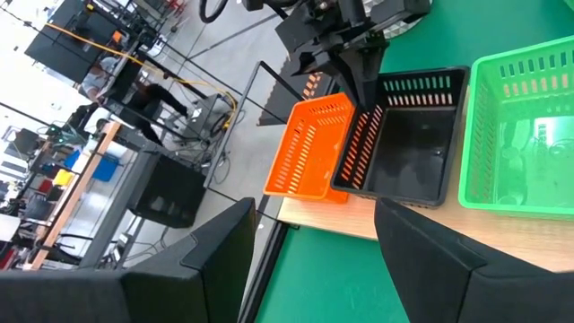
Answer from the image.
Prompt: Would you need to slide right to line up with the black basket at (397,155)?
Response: Yes.

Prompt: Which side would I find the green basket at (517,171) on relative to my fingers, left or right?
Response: right

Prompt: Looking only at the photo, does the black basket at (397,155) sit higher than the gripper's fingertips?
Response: Yes.

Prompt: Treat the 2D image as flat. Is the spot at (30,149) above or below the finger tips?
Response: Above.

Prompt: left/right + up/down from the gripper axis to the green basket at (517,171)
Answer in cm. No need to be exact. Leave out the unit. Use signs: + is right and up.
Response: [20, -4]

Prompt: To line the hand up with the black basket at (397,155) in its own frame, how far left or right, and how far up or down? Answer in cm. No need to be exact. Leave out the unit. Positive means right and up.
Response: [12, -6]

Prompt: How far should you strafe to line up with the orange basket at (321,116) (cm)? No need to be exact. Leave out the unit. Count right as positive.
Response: 4

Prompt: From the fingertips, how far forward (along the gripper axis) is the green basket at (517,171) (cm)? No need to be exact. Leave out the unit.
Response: 15

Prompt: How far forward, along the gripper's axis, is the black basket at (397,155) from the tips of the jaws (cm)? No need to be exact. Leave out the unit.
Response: 24

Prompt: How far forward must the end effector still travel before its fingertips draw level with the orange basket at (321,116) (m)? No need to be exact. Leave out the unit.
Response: 0.35

